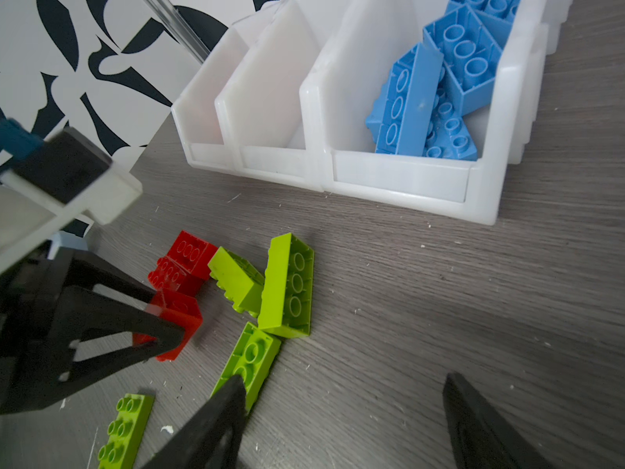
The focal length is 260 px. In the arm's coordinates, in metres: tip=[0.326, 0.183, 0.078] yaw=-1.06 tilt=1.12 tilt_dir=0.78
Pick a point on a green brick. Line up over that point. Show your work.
Green brick: at (288, 284)
Going straight down, the gripper lands at: (402, 398)
Gap right in the picture ≈ -0.064 m
Gap up in the picture ≈ 0.064 m
Picture right, in the arm's axes = (cos(yaw), sin(yaw)) = (cos(-1.06), sin(-1.06)) = (0.489, -0.872)
Picture up, in the arm's axes = (-sin(yaw), cos(yaw)) = (0.872, 0.489)
Move = gap right × picture right + gap up × picture up = -0.064 × (0.489, -0.872) + 0.064 × (0.872, 0.489) = (0.025, 0.087) m
Goal = tip + move = (0.326, 0.183) + (0.025, 0.087) = (0.351, 0.270) m
Length of the move = √(0.025² + 0.087²) = 0.091 m
Lined up before the move (within 0.02 m)? 0.091 ≥ 0.02, so no
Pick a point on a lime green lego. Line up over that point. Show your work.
Lime green lego: at (129, 435)
Going straight down, the gripper lands at: (402, 398)
Gap right in the picture ≈ -0.229 m
Gap up in the picture ≈ -0.018 m
Picture right, in the arm's axes = (cos(yaw), sin(yaw)) = (cos(-1.06), sin(-1.06)) = (0.489, -0.872)
Picture up, in the arm's axes = (-sin(yaw), cos(yaw)) = (0.872, 0.489)
Move = gap right × picture right + gap up × picture up = -0.229 × (0.489, -0.872) + (-0.018) × (0.872, 0.489) = (-0.128, 0.191) m
Goal = tip + move = (0.326, 0.183) + (-0.128, 0.191) = (0.198, 0.374) m
Length of the move = √((-0.128)² + 0.191²) = 0.230 m
Lined up before the move (within 0.02 m)? 0.230 ≥ 0.02, so no
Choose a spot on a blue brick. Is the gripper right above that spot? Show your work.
Blue brick: at (416, 70)
Going straight down, the gripper lands at: (402, 398)
Gap right in the picture ≈ 0.051 m
Gap up in the picture ≈ 0.154 m
Picture right, in the arm's axes = (cos(yaw), sin(yaw)) = (cos(-1.06), sin(-1.06)) = (0.489, -0.872)
Picture up, in the arm's axes = (-sin(yaw), cos(yaw)) = (0.872, 0.489)
Move = gap right × picture right + gap up × picture up = 0.051 × (0.489, -0.872) + 0.154 × (0.872, 0.489) = (0.159, 0.031) m
Goal = tip + move = (0.326, 0.183) + (0.159, 0.031) = (0.485, 0.214) m
Length of the move = √(0.159² + 0.031²) = 0.162 m
Lined up (within 0.02 m)? 0.162 ≥ 0.02, so no
